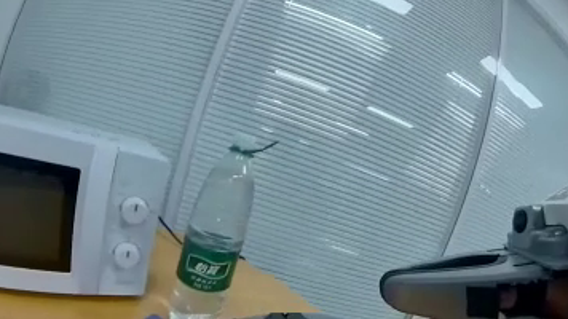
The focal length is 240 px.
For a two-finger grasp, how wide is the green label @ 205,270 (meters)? 0.080 meters
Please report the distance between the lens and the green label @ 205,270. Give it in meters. 0.329 meters
